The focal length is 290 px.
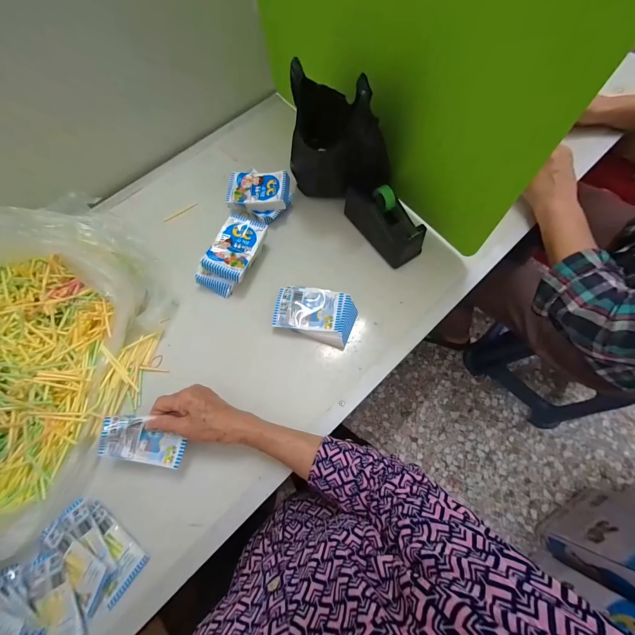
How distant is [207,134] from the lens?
2.051ft

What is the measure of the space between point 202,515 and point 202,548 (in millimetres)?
35

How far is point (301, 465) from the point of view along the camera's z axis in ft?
1.144

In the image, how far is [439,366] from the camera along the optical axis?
1.066m

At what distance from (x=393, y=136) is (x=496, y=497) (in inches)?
43.16

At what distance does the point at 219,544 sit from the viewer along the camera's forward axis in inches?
14.26

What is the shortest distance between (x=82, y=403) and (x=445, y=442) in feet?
3.246

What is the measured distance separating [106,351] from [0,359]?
0.122m

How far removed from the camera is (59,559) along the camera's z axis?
348 millimetres

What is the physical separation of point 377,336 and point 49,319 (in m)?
0.498

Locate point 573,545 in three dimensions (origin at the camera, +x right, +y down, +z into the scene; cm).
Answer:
(66.7, 59.2, 75.1)

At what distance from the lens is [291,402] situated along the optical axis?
1.410ft

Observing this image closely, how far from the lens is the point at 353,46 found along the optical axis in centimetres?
62.6

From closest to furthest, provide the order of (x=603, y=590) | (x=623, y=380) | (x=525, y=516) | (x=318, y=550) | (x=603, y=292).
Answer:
(x=318, y=550) → (x=603, y=292) → (x=623, y=380) → (x=603, y=590) → (x=525, y=516)

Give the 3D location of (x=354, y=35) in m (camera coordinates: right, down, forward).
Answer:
(0.079, -0.600, 0.614)

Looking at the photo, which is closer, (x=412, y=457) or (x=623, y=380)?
(x=623, y=380)

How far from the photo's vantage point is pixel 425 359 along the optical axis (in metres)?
1.079

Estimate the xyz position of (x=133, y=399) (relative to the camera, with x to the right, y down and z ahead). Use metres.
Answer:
(-0.275, 0.123, 0.431)

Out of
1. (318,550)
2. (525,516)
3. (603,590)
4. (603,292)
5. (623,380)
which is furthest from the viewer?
(525,516)

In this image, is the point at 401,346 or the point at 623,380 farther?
the point at 623,380

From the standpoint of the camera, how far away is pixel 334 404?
0.423 m

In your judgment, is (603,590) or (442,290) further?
(603,590)

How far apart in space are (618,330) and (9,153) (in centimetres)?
86.5
